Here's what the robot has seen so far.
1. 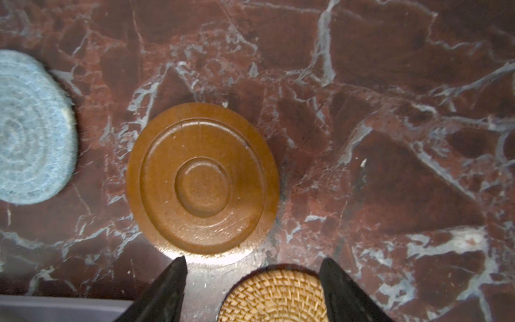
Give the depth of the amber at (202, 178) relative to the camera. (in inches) It's about 5.1 inches away.
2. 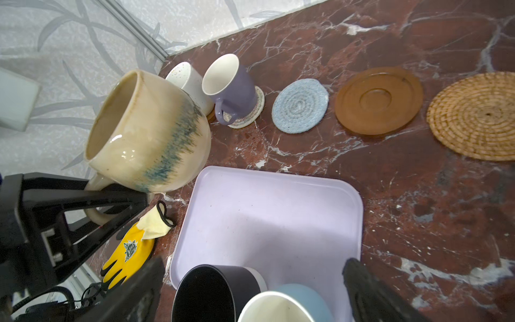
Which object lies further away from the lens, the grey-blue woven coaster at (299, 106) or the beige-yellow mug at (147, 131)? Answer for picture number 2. The grey-blue woven coaster is more distant.
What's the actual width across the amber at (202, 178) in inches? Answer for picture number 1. I'd say 4.2 inches.
